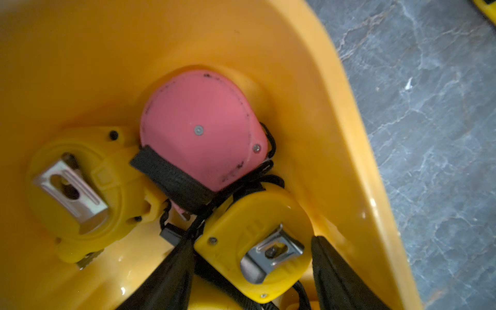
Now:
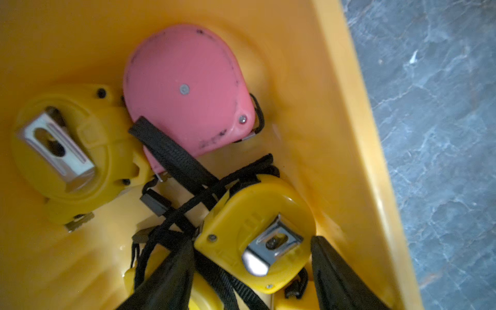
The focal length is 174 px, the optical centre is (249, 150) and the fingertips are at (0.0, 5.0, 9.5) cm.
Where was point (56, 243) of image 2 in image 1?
[66, 281]
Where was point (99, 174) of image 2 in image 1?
[112, 214]
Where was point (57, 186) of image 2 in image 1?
[71, 228]
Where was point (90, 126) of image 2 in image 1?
[104, 169]
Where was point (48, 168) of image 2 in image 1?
[63, 211]
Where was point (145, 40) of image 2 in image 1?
[157, 91]
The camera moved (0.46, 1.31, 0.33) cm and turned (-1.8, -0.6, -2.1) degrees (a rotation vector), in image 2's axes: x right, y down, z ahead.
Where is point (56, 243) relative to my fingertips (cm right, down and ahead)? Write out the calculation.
In image 1: (66, 281)
Lens distortion: small, but non-square pixels can throw off triangulation
Depth ≈ 9.7 cm
Right of the camera ≈ -10.8 cm
Down from the camera ≈ 4.9 cm
From the fingertips = (right, down, depth) − fingertips = (-10.8, 4.9, 9.7) − (0.0, 5.0, 9.5) = (-10.8, -0.1, 0.2) cm
Between the fingers? no
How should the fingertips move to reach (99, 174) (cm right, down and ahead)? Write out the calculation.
In image 1: (112, 214)
Lens distortion: small
Corrected for the turn = (112, 214) rotated by (1.8, 0.6, 2.1) degrees = (114, 202)
Parallax in y = 202 − 174 = 28 px
Pixels from centre = 202 − 150 = 52 px
Depth = (focal length × move down − pixels from centre × move ahead) ÷ parallax = (174 × 1.31 − 52 × 0.33) ÷ 28 = (227.94 − 17.16) ÷ 28 = 210.78 ÷ 28 = 7.5 cm
Right of the camera = (x − centre x) × depth ÷ focal length = (99 − 249) × 7.5 ÷ 174 = -6.5 cm
Down from the camera = (y − centre y) × depth ÷ focal length = (174 − 150) × 7.5 ÷ 174 = 1.0 cm
From the fingertips = (right, down, depth) − fingertips = (-6.5, 1.0, 7.5) − (0.0, 5.0, 9.5) = (-6.5, -4.0, -2.0) cm
Between the fingers? no
